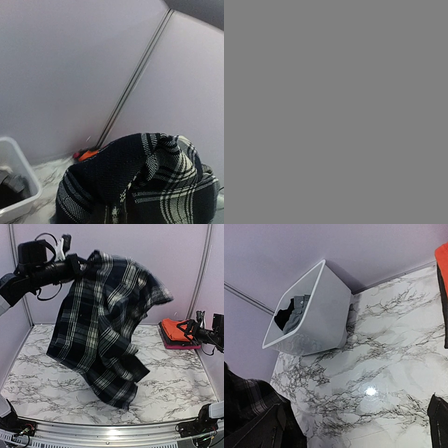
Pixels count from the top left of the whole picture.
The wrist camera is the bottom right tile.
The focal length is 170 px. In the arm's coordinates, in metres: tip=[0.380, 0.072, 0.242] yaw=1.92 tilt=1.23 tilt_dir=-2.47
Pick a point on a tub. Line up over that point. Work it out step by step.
Tub: pixel (329, 312)
Where the gripper would land: (441, 421)
Error right in the picture ≈ -0.204 m
Error up in the picture ≈ 0.313 m
Picture right, in the arm's axes = (cos(yaw), sin(yaw)) = (cos(1.92), sin(1.92)) = (-0.342, 0.940)
Picture up, in the arm's axes = (-sin(yaw), cos(yaw)) = (-0.940, -0.342)
Move = error right × picture right + error up × picture up = -0.204 × (-0.342, 0.940) + 0.313 × (-0.940, -0.342) = (-0.224, -0.299) m
New position = tip + move = (0.380, 0.072) + (-0.224, -0.299) = (0.156, -0.227) m
Distance to move = √((-0.224)² + (-0.299)²) = 0.374 m
Lined up already (within 0.02 m)? 0.374 ≥ 0.02, so no
